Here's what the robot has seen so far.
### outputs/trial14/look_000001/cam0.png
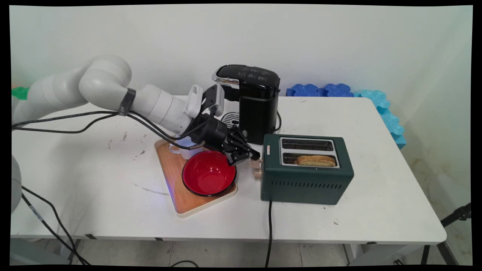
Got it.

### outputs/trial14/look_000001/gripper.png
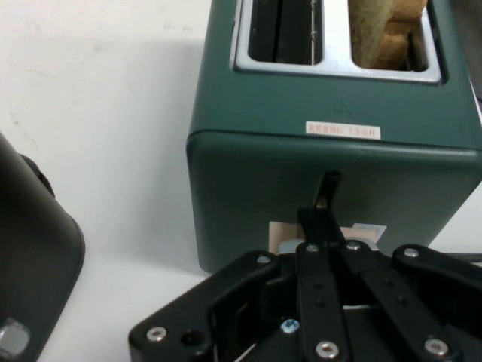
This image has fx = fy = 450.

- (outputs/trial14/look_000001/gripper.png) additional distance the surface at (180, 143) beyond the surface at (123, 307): 7 centimetres.
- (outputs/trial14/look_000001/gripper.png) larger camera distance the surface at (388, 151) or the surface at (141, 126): The surface at (141, 126).
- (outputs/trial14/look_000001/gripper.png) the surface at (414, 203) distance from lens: 21 centimetres.
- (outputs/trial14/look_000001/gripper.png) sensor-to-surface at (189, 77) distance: 43 centimetres.
